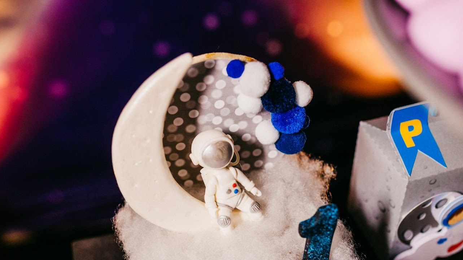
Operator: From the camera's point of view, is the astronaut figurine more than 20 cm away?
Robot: Yep.
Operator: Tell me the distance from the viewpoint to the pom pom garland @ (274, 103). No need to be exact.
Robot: 32 cm.
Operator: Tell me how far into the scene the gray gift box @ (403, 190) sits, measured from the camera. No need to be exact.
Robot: 36 cm.
